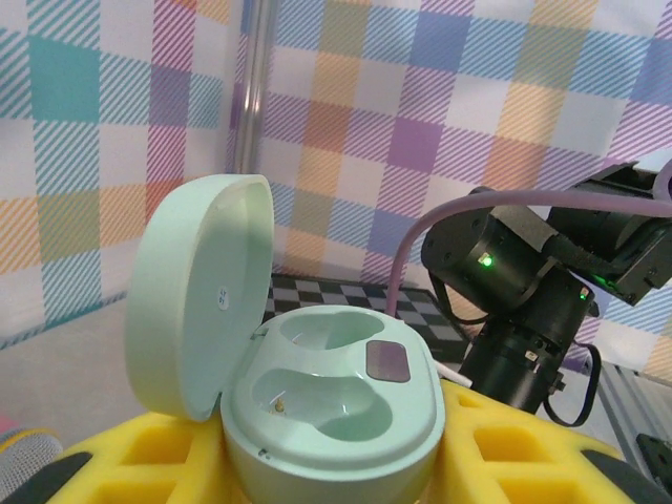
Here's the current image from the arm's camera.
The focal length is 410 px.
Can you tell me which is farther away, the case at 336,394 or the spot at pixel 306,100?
Depth comparison of the case at 336,394 and the spot at pixel 306,100: the farther is the spot at pixel 306,100.
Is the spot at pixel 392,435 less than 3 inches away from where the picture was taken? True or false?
true
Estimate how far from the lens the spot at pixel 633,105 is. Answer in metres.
The camera is separated from the spot at pixel 633,105 by 0.635 metres.
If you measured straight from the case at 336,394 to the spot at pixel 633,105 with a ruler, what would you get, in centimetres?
The actual distance between the case at 336,394 and the spot at pixel 633,105 is close to 77.6 centimetres.
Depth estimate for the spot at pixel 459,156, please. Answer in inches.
From where the picture was taken, the spot at pixel 459,156 is about 29.0 inches away.
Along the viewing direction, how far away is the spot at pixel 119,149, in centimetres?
The spot at pixel 119,149 sits 58.1 centimetres from the camera.
